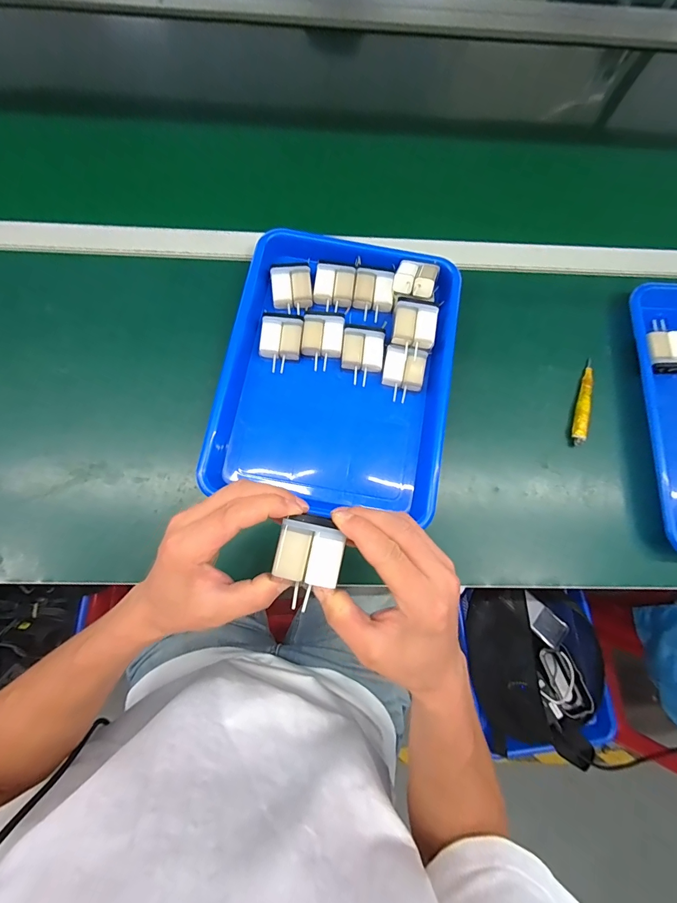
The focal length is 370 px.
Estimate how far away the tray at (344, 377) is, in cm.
42.5
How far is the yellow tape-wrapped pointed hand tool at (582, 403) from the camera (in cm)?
44.7
